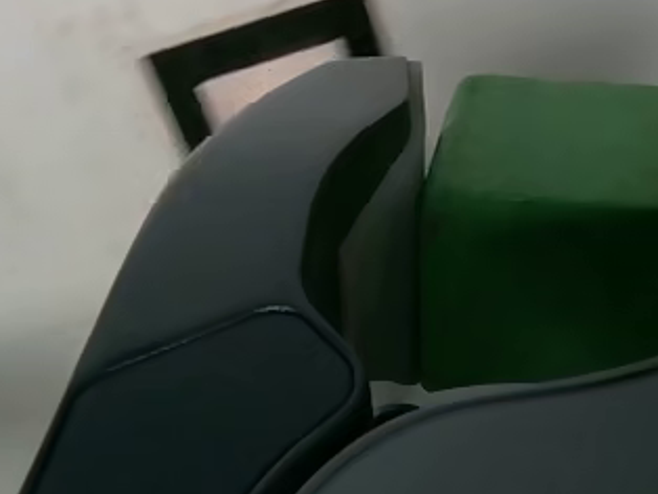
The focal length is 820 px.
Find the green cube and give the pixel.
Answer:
(562,231)

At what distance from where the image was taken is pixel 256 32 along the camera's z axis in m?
0.334

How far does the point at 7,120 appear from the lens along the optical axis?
1.139 feet

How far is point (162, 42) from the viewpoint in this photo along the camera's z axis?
1.097ft

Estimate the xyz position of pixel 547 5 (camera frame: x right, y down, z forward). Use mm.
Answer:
(93, -102, 332)

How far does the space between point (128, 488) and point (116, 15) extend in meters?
0.293

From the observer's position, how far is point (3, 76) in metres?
0.338

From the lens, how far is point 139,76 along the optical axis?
341mm

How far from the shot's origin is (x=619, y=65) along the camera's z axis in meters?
0.345

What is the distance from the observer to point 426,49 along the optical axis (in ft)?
1.115

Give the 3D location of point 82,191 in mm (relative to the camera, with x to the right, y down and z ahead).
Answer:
(-106, -25, 364)

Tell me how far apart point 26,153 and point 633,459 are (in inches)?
13.26

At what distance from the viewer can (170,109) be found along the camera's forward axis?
0.348m
